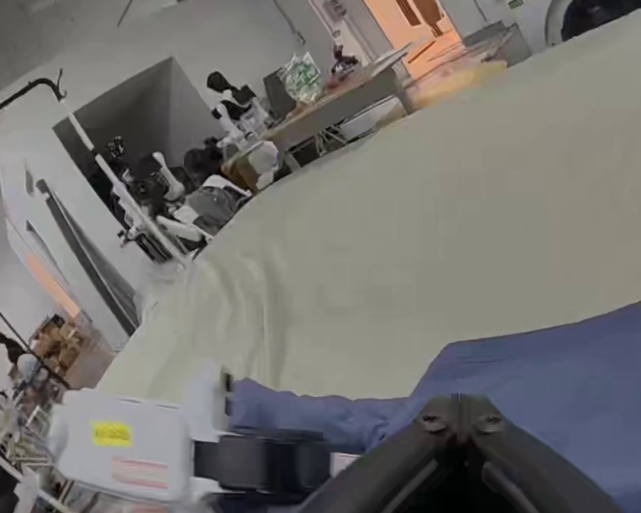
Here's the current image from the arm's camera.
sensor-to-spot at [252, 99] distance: 390 cm
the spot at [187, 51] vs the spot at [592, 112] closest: the spot at [592, 112]
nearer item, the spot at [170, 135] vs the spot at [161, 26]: the spot at [161, 26]
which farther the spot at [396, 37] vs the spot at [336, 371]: the spot at [396, 37]
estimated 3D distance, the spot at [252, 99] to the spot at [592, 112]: 392 cm
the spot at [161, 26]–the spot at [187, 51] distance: 54 cm
